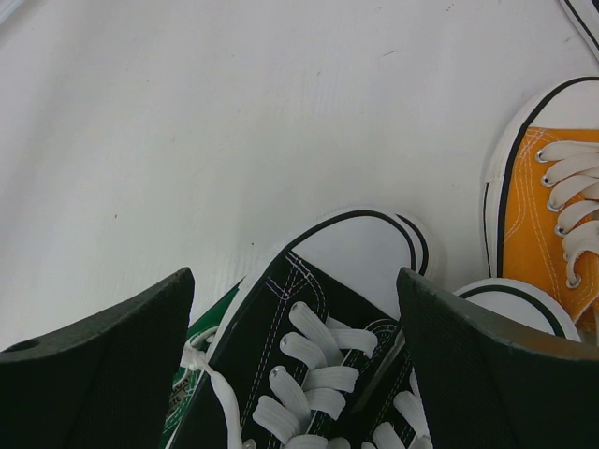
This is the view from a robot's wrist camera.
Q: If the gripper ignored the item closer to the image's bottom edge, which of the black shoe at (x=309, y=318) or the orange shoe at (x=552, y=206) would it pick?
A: the orange shoe
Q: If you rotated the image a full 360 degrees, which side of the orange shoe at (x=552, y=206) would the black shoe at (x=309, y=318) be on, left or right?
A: left
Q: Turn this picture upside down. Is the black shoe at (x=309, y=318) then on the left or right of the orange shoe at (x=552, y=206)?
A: right
